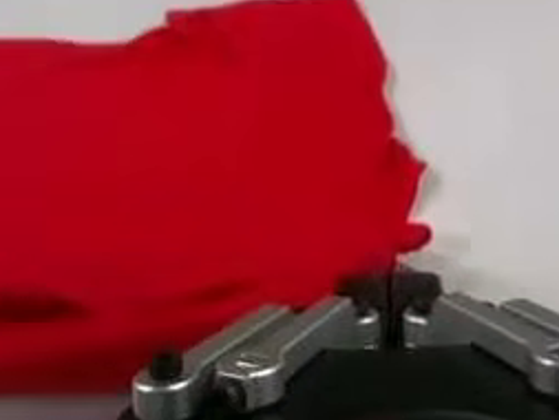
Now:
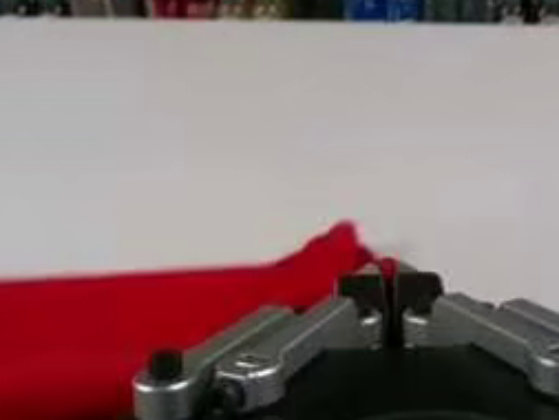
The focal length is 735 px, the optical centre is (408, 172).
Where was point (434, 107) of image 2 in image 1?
[432, 27]
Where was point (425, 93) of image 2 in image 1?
[425, 16]
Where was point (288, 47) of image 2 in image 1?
out of view
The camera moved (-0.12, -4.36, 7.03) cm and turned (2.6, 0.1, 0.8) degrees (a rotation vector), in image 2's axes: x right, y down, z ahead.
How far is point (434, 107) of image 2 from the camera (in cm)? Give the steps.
Same point in image 1: (432, 27)
Lens distortion: small
With the camera's turn undone = (432, 27) rotated by (-2.6, -0.1, -0.8) degrees = (429, 61)
Disparity in y = 61 − 107 = -46 px
Pixels from centre = 61 − 172 = -111 px
Depth = (focal length × move down − pixels from centre × move ahead) ÷ disparity = (735 × (-4.36) − (-111) × 7.03) ÷ (-46) = (-3204.6 − (-780.33)) ÷ (-46) = -2424.27 ÷ (-46) = 52.7 cm
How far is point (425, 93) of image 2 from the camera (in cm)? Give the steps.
Same point in image 1: (425, 16)
Lens distortion: small
With the camera's turn undone = (425, 16) rotated by (-2.6, -0.1, -0.8) degrees = (422, 50)
Disparity in y = 50 − 93 = -43 px
Pixels from centre = 50 − 172 = -122 px
Depth = (focal length × move down − pixels from centre × move ahead) ÷ disparity = (735 × (-4.36) − (-122) × 7.03) ÷ (-43) = (-3204.6 − (-857.66)) ÷ (-43) = -2346.94 ÷ (-43) = 54.6 cm
